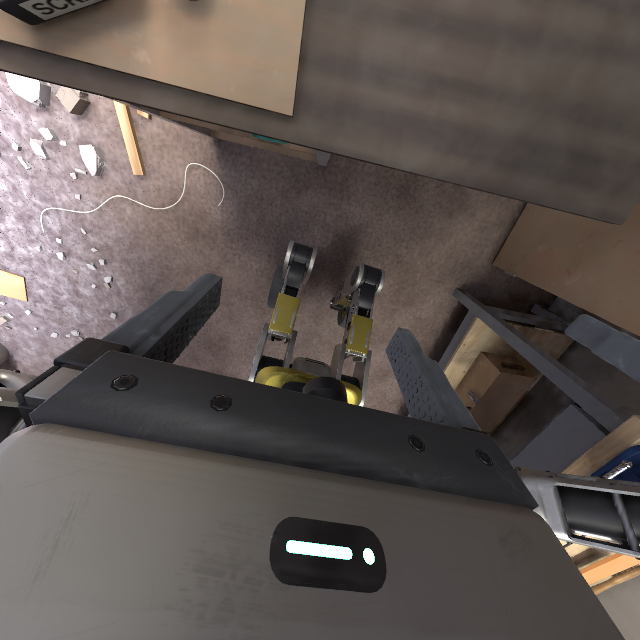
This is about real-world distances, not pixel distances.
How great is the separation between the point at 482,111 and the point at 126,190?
1.317 meters

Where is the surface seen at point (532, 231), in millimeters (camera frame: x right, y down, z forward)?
(876, -365, 998)

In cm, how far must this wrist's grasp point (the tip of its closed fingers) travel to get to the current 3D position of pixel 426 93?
33.2

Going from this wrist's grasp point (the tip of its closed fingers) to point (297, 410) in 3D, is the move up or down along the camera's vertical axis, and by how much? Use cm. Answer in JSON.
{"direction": "down", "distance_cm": 2.5}

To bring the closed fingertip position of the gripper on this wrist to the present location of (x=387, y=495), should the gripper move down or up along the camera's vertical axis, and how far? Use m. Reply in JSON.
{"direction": "down", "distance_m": 0.038}

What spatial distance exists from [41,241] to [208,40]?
1.505m

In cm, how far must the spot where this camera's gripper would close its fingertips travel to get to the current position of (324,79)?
31.1

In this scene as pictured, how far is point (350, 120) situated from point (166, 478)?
387mm

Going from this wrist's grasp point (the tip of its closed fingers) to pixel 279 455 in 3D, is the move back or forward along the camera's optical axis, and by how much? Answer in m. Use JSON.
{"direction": "back", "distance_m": 0.103}

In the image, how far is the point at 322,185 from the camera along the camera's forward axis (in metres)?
1.039

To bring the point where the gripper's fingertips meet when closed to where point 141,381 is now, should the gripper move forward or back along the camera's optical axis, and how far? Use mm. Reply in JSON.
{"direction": "back", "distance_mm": 98}

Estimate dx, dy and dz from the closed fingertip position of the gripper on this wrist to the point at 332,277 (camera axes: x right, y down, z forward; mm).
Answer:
(70, -216, 1093)

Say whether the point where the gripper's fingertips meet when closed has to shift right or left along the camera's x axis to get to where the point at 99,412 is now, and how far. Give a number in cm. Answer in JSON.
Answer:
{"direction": "left", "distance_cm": 3.6}

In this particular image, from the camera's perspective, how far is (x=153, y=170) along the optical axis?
3.319 ft

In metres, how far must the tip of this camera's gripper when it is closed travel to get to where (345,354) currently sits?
0.607

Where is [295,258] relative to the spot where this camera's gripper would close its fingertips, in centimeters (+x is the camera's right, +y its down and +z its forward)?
(-7.0, -18.8, 59.7)

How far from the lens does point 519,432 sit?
4.505 feet

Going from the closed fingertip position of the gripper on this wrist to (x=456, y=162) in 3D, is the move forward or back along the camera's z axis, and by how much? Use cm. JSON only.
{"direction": "forward", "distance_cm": 17.3}

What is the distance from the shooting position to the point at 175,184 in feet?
3.402

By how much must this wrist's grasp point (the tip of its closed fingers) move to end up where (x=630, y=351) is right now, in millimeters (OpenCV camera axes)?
(220, 24, 15)
